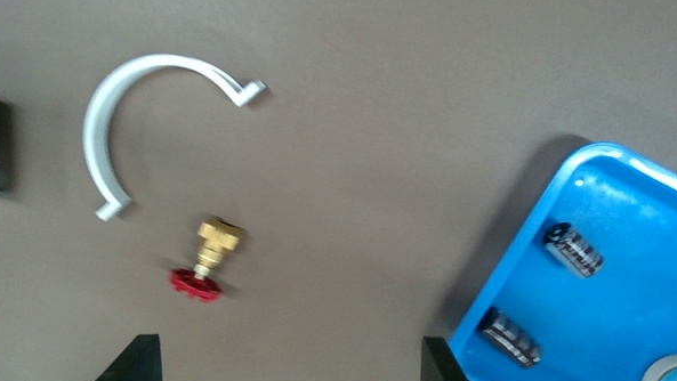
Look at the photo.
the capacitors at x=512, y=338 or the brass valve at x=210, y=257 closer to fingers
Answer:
The brass valve.
